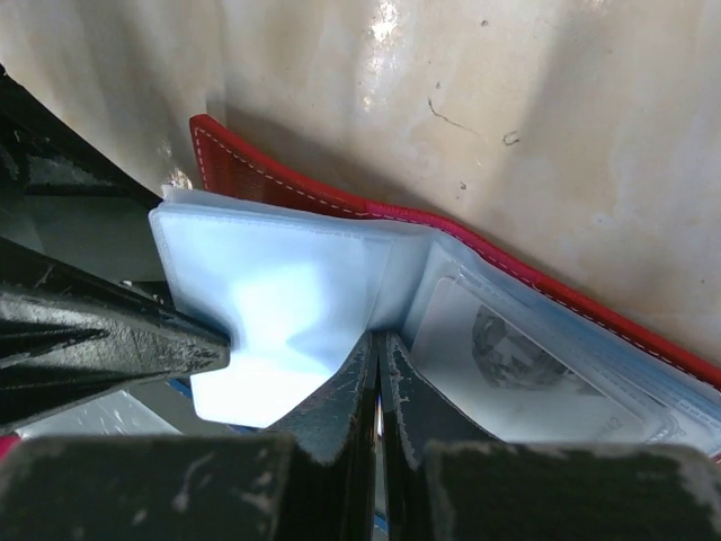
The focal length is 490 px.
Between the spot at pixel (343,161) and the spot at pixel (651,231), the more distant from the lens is the spot at pixel (343,161).
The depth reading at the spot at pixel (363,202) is 5 in.
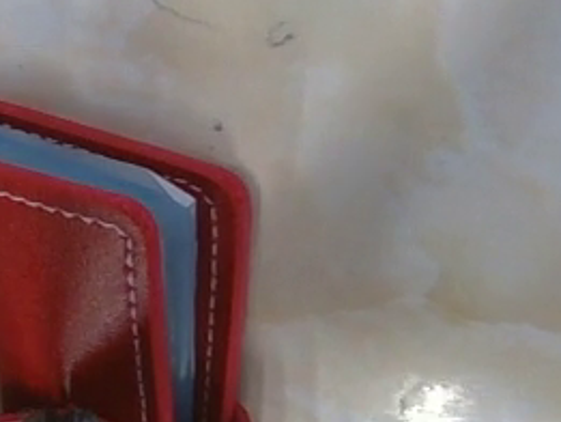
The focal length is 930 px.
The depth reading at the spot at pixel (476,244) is 5 in.
